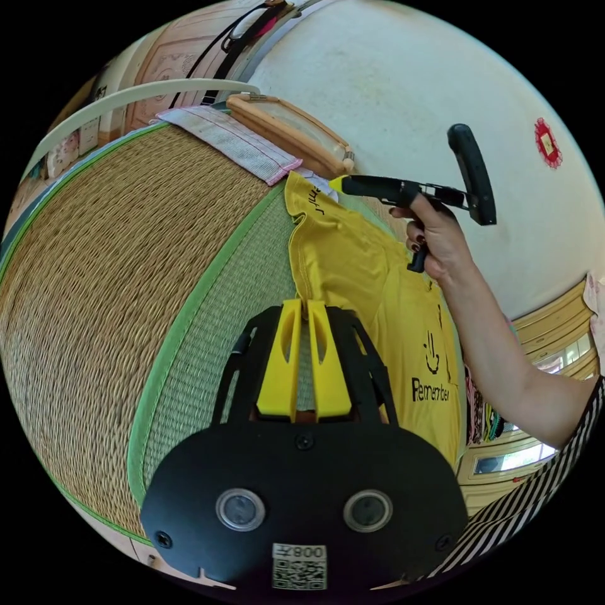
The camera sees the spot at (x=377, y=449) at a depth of 4cm.
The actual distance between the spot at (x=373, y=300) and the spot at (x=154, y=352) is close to 33cm.
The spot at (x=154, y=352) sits 11cm from the camera.
